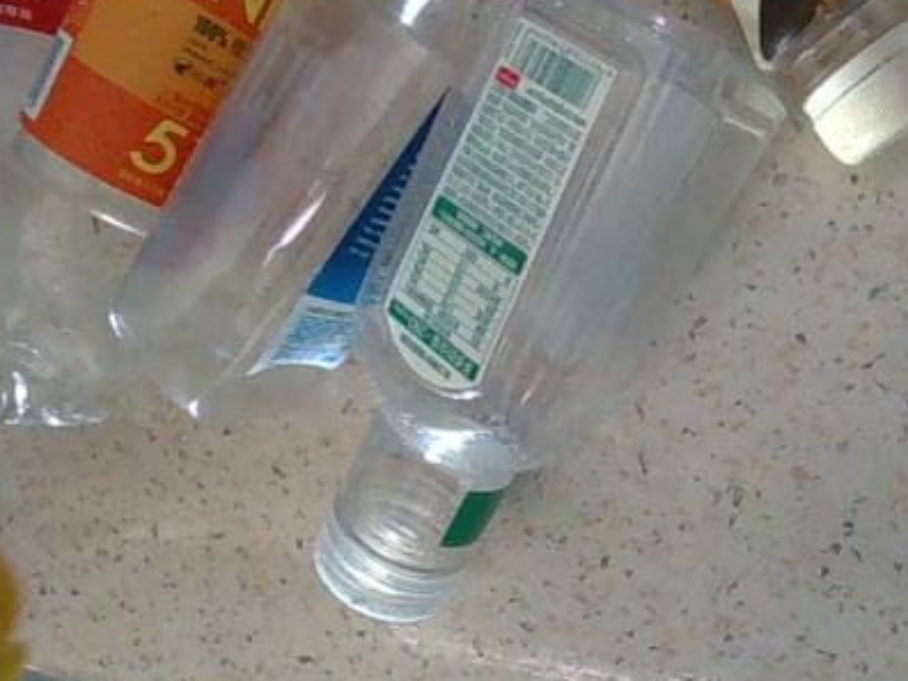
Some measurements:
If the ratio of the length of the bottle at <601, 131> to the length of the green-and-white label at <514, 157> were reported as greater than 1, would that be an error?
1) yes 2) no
2

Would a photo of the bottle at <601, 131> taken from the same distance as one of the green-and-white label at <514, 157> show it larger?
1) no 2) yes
2

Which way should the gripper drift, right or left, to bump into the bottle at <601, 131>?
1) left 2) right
2

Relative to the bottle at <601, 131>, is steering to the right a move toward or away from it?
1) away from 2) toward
2

